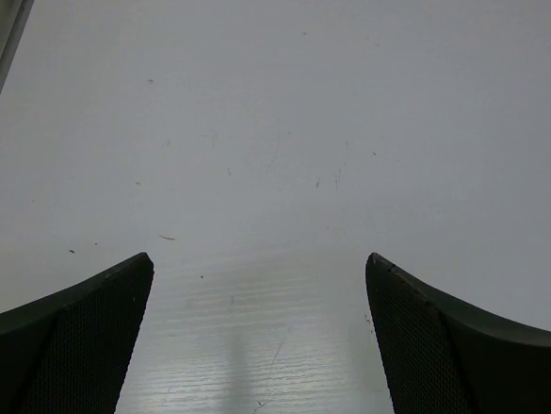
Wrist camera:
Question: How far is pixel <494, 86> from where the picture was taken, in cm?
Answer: 29.4cm

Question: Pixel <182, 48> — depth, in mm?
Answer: 358mm

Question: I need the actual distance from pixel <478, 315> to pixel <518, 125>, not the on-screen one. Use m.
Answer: 0.245m

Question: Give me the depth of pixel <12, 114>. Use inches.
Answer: 13.3in

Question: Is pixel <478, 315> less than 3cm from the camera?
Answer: no

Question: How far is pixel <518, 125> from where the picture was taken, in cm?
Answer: 27.3cm

